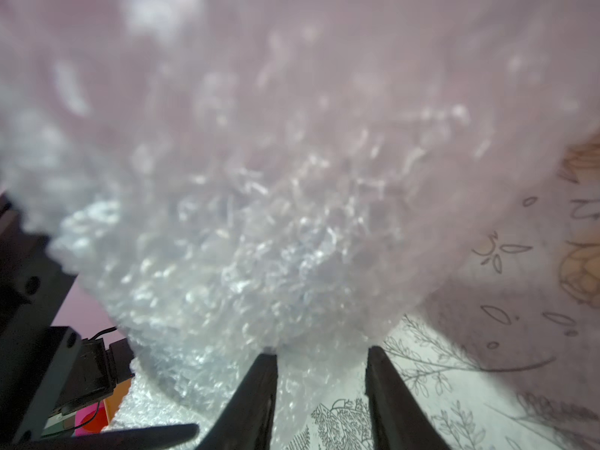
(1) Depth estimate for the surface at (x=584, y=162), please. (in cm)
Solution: 6.3 cm.
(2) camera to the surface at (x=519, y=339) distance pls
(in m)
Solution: 0.080 m.
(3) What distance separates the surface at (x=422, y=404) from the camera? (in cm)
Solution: 10.9 cm.
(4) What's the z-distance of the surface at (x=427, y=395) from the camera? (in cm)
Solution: 10.7 cm.
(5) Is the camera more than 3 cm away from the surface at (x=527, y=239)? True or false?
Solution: True.
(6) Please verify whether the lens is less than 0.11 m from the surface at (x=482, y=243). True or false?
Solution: True.
